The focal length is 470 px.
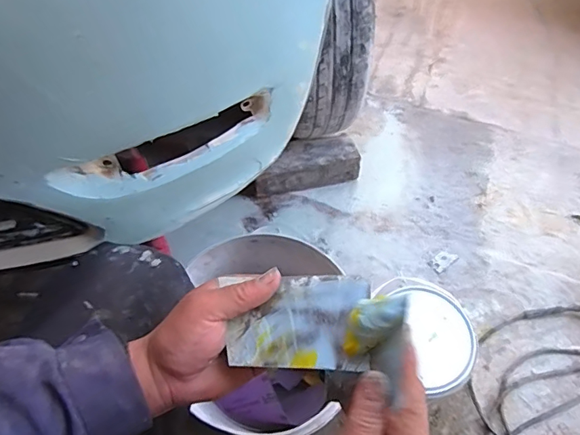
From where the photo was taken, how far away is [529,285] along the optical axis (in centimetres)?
87.6

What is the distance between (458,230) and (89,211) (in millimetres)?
693

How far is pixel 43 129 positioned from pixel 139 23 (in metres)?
0.136

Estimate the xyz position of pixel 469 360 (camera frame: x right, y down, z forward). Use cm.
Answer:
(25.0, 19.9, 65.7)

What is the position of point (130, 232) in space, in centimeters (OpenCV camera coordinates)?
(-20.1, 1.8, 59.4)

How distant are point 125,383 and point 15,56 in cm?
27.6

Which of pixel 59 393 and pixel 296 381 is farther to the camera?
pixel 296 381

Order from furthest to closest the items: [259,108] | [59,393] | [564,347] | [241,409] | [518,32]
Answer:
[518,32]
[564,347]
[241,409]
[259,108]
[59,393]

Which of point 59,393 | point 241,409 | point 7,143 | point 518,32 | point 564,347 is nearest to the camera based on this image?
point 59,393

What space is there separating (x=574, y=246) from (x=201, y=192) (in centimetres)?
74.0

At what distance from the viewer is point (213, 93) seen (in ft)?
1.638

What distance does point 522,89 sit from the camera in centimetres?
115.7

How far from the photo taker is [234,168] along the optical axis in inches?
24.03

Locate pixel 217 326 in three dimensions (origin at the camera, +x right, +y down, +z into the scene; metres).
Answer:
(-0.059, 0.088, 0.381)

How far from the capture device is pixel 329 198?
0.983 metres

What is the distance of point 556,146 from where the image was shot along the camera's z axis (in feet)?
3.385

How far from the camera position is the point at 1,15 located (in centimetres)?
35.0

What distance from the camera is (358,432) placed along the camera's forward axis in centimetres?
32.0

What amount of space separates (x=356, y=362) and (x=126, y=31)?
332 millimetres

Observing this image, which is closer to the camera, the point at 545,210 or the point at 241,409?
the point at 241,409

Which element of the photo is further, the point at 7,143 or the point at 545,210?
the point at 545,210

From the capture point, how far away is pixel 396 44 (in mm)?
1268

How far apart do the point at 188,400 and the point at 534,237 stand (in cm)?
78.6
